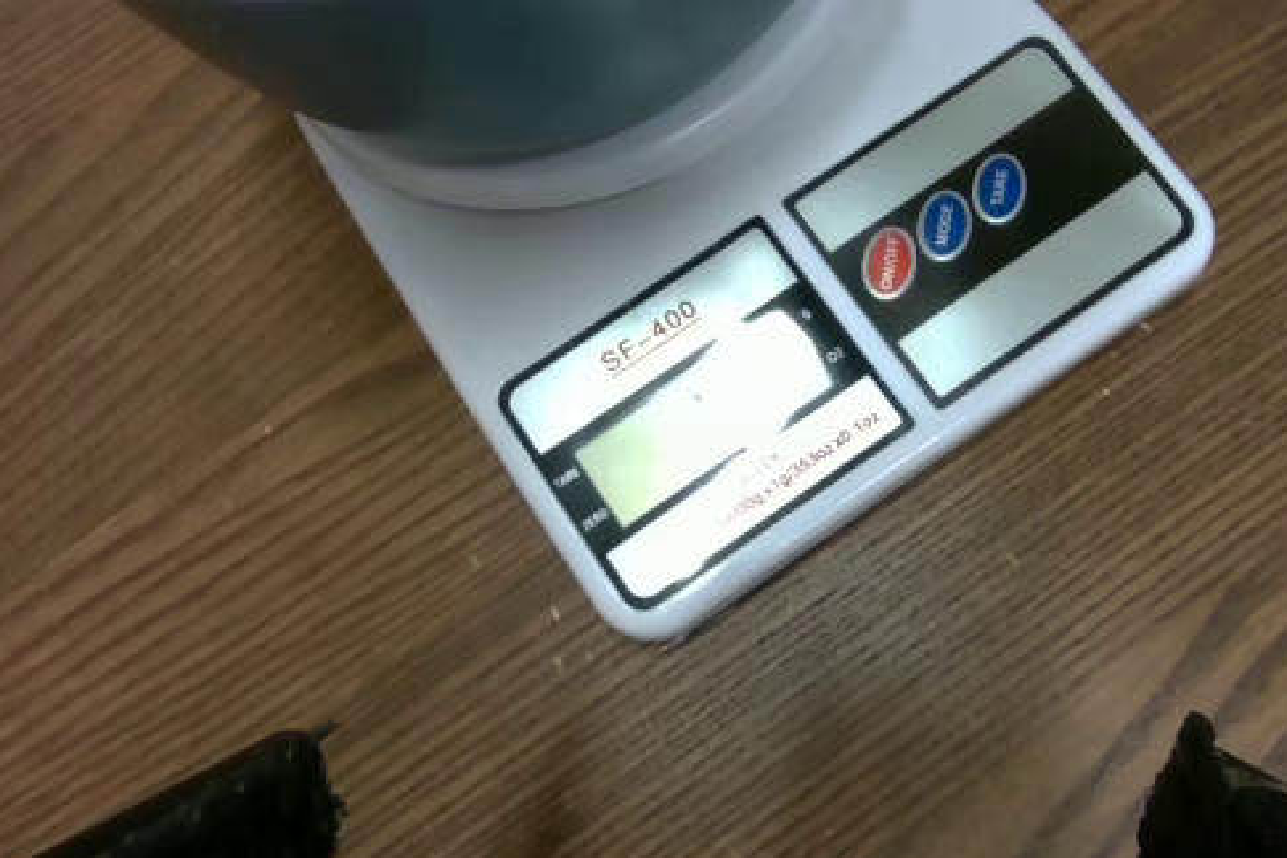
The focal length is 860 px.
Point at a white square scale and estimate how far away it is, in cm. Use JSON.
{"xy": [703, 427], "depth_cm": 17.6}
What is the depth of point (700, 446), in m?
0.175
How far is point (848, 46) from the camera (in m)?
0.185
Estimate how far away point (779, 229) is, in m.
0.182
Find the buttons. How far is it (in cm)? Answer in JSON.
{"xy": [944, 229], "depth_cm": 18.0}
